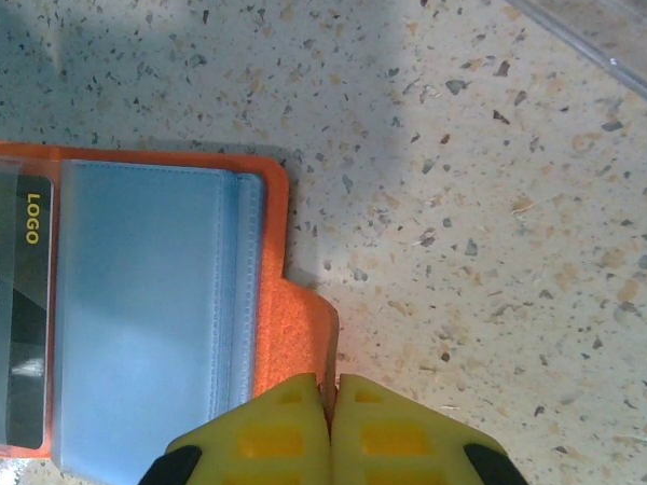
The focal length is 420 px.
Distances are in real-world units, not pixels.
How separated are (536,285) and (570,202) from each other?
0.061ft

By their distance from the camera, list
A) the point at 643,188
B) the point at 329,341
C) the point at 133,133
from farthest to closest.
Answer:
1. the point at 133,133
2. the point at 329,341
3. the point at 643,188

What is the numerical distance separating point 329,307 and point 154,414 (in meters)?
0.057

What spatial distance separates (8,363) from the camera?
13.0cm

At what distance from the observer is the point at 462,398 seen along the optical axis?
0.096 metres

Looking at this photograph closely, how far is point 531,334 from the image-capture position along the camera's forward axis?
9.0 cm

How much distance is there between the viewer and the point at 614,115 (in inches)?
3.24

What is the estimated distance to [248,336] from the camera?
108 mm

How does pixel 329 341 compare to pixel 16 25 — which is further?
pixel 16 25

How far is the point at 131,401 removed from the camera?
0.117 m

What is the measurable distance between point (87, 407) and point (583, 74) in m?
0.152

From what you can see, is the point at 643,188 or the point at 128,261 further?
the point at 128,261

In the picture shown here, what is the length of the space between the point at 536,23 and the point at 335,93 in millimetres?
45

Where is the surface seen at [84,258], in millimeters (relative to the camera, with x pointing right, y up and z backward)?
(-69, -5, -121)

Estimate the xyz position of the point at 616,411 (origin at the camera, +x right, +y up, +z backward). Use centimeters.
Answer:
(6.0, -3.4, -8.5)

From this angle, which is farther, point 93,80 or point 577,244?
point 93,80

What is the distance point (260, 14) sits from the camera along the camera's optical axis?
11.0 centimetres

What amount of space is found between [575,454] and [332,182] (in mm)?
80

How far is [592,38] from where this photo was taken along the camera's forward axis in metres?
0.083

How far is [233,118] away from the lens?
0.114m

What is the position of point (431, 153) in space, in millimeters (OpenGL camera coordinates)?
(25, 20, -96)

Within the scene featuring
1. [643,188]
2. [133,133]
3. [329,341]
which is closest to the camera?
[643,188]

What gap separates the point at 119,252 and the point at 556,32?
11.8 centimetres
